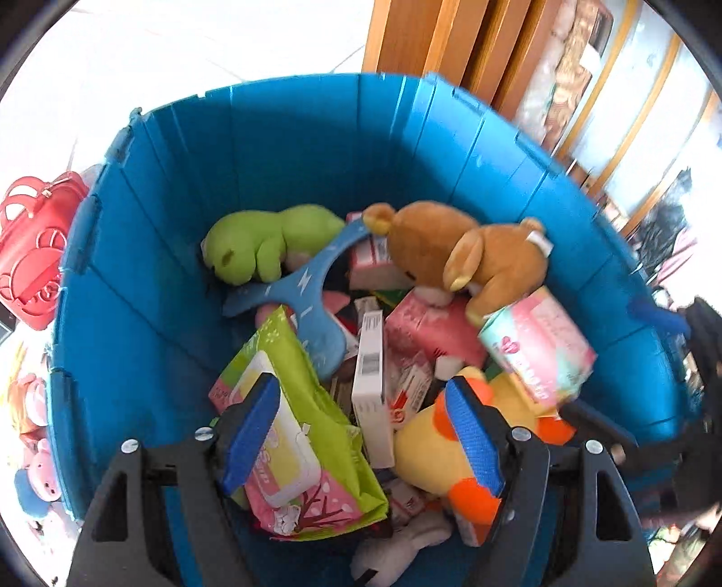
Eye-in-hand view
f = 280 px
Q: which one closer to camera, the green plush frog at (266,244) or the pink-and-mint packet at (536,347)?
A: the pink-and-mint packet
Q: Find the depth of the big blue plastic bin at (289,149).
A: 32.0 cm
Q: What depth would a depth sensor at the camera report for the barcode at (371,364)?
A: 18.2 cm
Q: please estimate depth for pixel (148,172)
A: 19.3 cm
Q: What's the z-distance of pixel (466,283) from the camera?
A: 20.7 cm
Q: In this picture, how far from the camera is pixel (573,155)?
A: 77.6 cm
